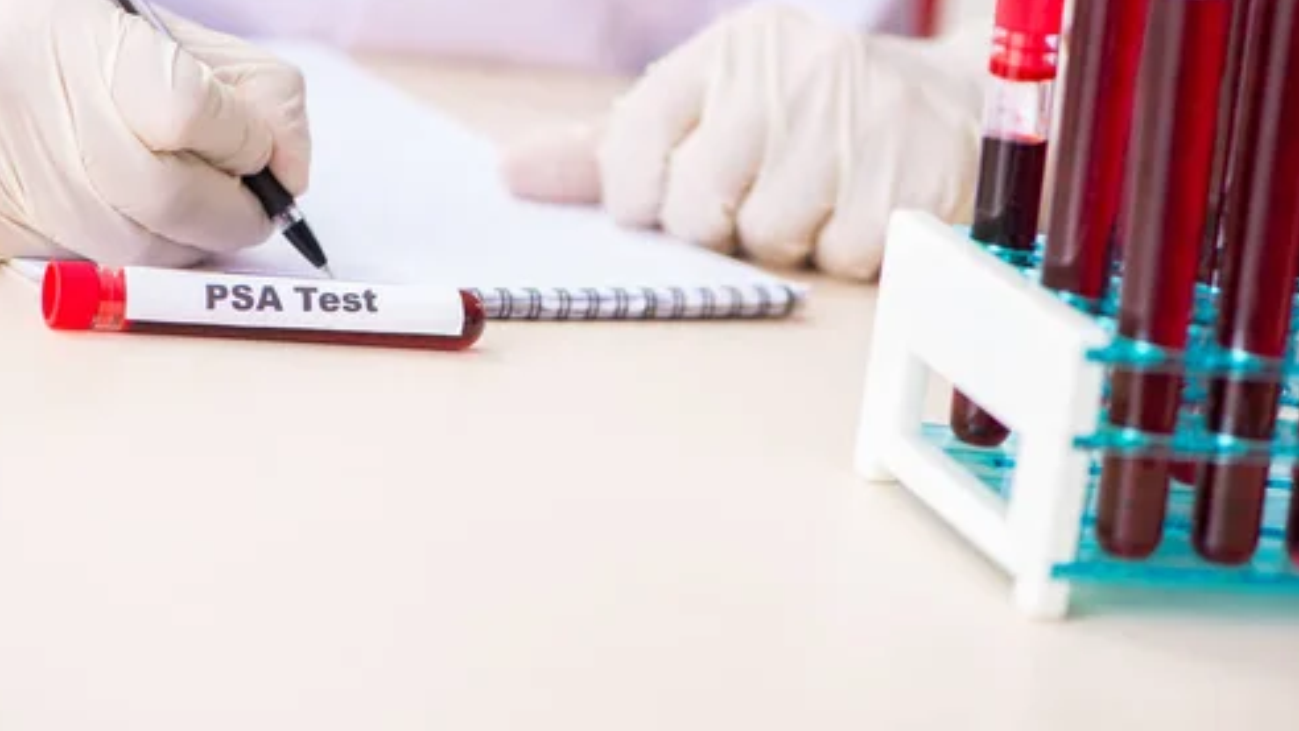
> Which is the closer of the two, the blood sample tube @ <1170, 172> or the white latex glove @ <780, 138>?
the blood sample tube
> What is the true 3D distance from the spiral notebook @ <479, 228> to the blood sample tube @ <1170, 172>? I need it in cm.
25.7cm
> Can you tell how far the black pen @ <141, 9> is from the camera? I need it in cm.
76.3cm
